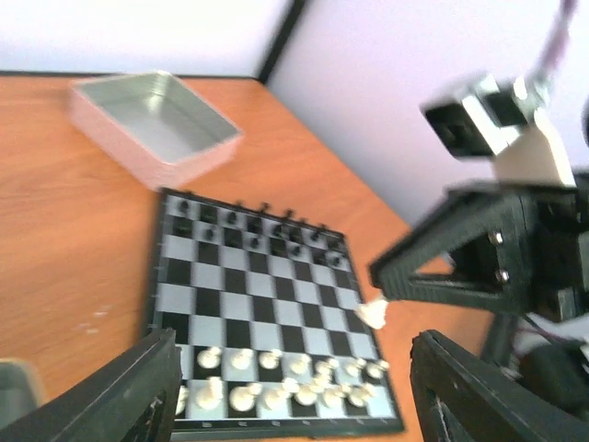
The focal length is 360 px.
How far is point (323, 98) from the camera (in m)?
0.837
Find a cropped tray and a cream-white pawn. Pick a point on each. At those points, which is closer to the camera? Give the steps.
Cropped tray: at (148, 120), depth: about 54.8 cm
Cream-white pawn: at (242, 396), depth: about 31.5 cm
Comparison: 31.5 < 54.8
Answer: cream-white pawn
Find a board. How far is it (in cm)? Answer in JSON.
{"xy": [232, 295], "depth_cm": 39.1}
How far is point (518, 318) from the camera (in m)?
0.636
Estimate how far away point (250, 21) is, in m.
0.752
